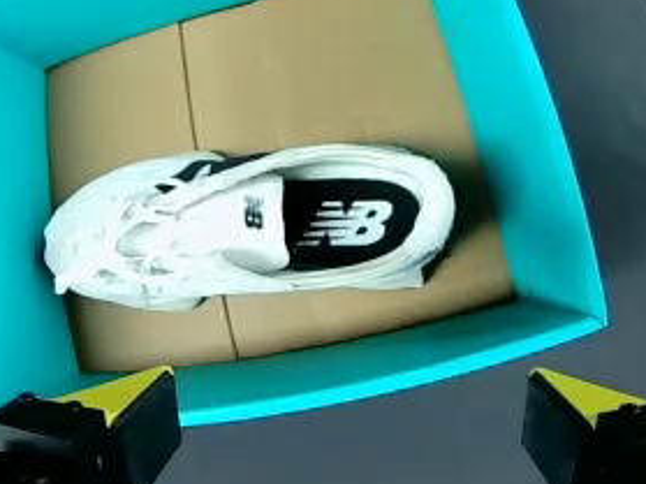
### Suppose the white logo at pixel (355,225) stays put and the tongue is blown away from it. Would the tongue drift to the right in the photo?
no

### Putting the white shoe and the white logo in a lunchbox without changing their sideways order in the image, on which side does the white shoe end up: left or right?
left

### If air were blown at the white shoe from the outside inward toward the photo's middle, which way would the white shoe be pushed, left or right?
right

